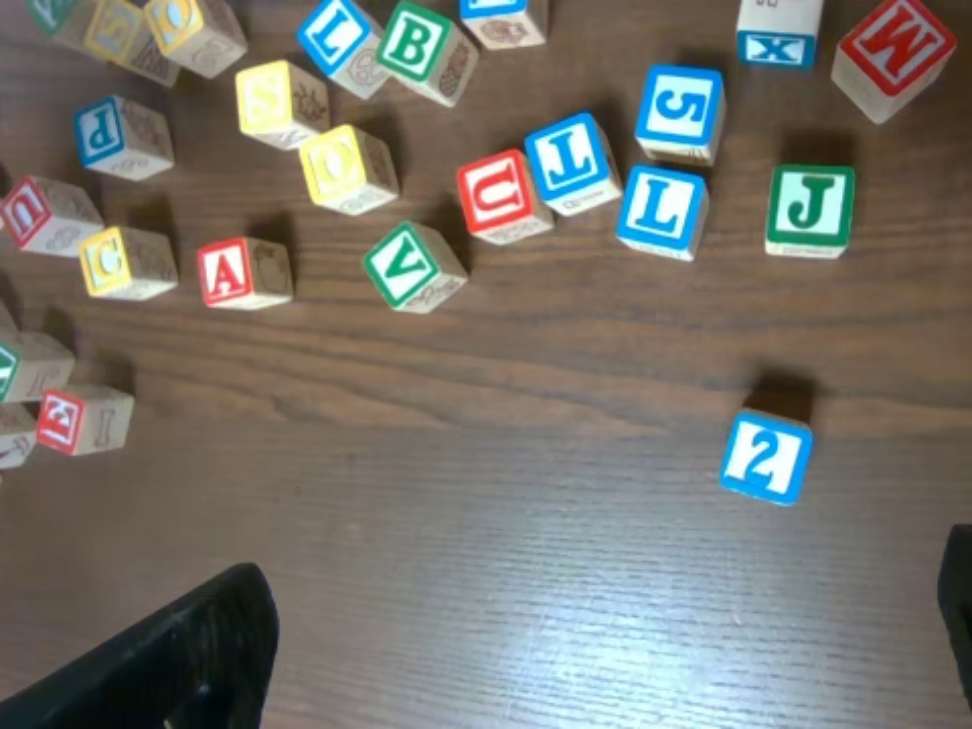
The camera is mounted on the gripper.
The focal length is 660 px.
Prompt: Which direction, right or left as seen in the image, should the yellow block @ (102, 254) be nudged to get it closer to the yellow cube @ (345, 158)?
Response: right

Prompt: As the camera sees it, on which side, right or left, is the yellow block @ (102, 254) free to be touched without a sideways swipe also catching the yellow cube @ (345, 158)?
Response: left

